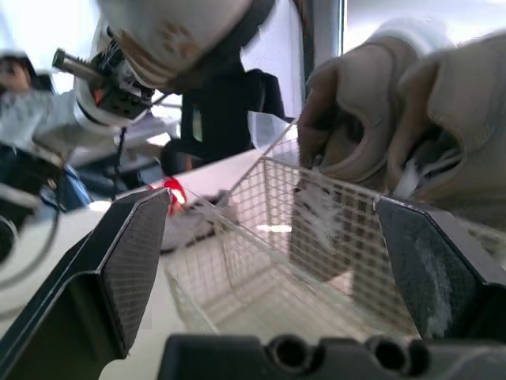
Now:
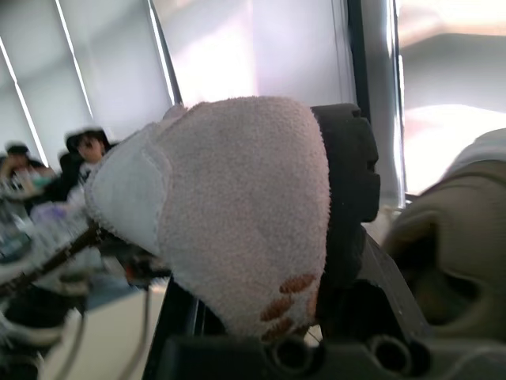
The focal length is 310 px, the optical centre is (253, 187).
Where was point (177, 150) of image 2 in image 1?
out of view
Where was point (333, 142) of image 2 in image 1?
out of view
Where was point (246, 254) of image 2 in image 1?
out of view
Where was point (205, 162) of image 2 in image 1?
out of view
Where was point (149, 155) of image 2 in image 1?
out of view
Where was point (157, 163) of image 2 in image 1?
out of view
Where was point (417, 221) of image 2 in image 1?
[328, 74]
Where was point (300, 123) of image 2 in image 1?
out of view
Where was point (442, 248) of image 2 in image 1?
[343, 90]
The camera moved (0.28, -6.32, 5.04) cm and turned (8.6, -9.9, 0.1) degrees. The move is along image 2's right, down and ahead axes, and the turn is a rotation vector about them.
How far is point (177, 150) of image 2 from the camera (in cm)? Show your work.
In image 1: out of view, so can't triangulate
Estimated depth ≈ 6.0 cm
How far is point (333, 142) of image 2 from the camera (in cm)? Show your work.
In image 1: out of view, so can't triangulate
Estimated depth ≈ 6.3 cm
